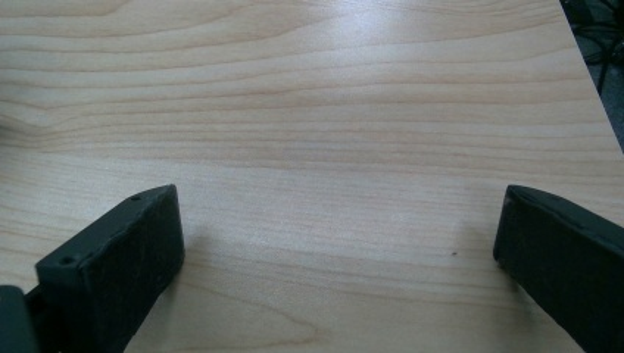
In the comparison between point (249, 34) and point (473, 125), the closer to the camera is point (473, 125).
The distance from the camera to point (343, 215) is 10 centimetres.
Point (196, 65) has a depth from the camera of 13 centimetres.
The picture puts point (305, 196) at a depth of 10 centimetres.
